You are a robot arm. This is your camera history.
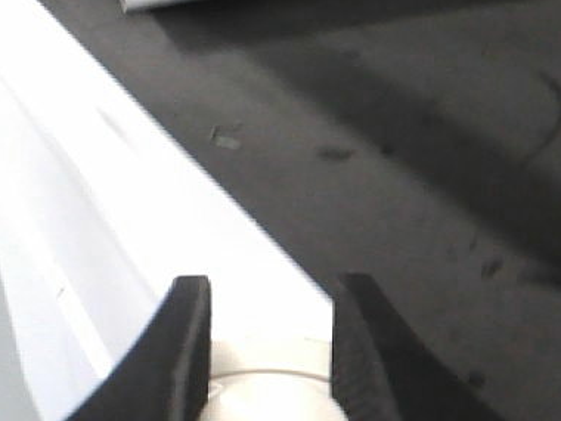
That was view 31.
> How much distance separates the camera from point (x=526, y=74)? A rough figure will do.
0.61 m.
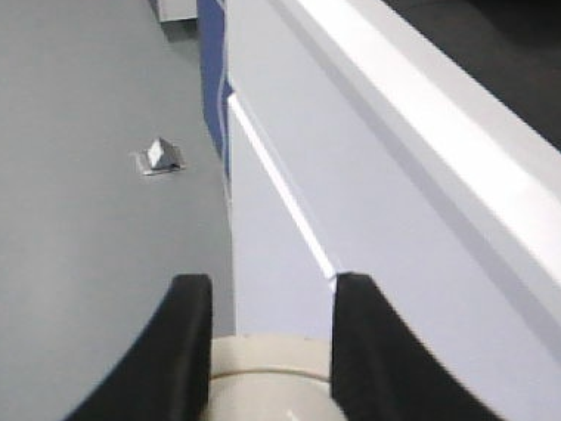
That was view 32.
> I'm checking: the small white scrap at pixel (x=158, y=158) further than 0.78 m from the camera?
Yes.
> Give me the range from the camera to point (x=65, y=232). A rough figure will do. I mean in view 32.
1.56 m.
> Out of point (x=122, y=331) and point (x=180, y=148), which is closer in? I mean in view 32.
Point (x=122, y=331).
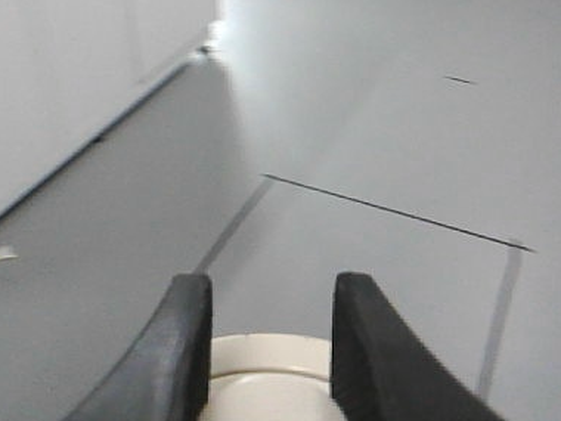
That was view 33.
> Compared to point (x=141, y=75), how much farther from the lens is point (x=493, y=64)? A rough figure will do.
0.34 m.
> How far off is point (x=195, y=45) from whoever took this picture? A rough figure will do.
2.19 m.
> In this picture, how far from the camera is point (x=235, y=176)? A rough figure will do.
1.79 m.
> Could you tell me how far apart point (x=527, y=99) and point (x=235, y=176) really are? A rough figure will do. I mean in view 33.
0.90 m.
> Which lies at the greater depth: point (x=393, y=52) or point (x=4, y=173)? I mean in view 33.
Point (x=393, y=52).
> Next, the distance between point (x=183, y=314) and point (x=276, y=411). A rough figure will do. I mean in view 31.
0.02 m.
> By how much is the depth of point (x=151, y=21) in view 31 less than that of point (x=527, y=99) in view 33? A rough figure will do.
1.42 m.
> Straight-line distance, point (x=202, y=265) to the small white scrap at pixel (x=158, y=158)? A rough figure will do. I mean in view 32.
0.38 m.
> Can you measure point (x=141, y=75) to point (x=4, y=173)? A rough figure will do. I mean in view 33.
0.52 m.
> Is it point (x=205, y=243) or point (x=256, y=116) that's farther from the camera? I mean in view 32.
Point (x=205, y=243).
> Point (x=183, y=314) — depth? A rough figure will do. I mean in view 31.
0.10 m.
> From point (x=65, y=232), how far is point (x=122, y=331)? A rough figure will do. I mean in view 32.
0.33 m.
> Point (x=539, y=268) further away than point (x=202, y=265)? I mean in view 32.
No.
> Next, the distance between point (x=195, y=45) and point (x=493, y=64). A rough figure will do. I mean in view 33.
0.93 m.
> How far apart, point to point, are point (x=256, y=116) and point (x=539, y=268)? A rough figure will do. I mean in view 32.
0.52 m.
